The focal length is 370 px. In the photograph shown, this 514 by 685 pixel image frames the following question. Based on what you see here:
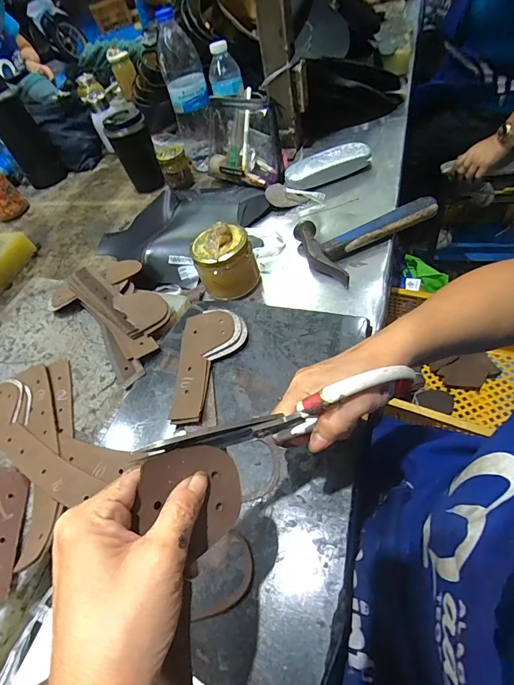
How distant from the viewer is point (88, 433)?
41.8cm

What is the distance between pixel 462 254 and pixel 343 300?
1324mm

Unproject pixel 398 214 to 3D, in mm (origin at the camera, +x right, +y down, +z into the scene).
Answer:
(209, -190, 536)

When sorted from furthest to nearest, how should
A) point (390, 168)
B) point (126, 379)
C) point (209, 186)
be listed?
1. point (209, 186)
2. point (390, 168)
3. point (126, 379)

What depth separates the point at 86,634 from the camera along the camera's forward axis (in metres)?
0.151

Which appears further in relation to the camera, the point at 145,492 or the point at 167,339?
the point at 167,339

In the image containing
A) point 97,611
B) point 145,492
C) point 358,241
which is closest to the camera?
point 97,611

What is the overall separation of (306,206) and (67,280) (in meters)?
0.415

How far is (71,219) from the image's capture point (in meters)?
0.809

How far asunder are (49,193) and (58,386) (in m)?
0.682

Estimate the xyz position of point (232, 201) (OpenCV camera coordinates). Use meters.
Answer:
(-0.046, -0.268, 0.692)

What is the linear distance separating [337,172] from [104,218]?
0.493 metres

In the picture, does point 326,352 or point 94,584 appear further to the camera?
point 326,352

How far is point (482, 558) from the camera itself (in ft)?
0.619

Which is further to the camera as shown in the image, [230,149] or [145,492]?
[230,149]

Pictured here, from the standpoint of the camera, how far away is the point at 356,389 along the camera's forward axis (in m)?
0.248

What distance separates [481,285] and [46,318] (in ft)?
1.853

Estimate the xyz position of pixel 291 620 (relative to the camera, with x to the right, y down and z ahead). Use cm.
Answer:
(2.7, 21.1, 28.7)

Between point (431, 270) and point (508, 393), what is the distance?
1.698ft

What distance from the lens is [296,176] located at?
64.7 cm

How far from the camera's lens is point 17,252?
2.373 feet

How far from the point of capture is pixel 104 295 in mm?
500

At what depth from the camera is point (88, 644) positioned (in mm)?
150
